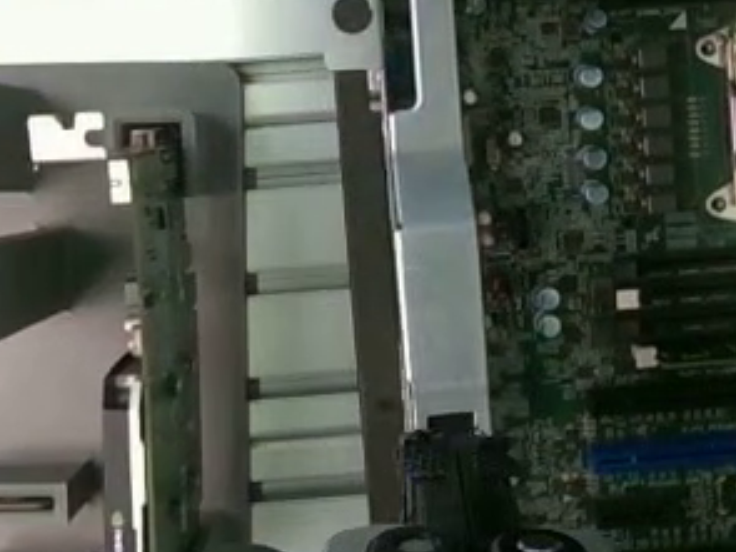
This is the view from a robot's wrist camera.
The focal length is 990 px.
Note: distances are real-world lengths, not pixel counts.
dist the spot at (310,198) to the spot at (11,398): 13.4cm
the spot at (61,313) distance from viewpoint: 37.2cm
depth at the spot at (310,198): 37.0cm
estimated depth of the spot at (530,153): 34.6cm
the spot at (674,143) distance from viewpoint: 34.5cm
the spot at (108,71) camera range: 36.1cm
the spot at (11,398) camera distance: 37.6cm
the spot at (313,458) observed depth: 38.2cm
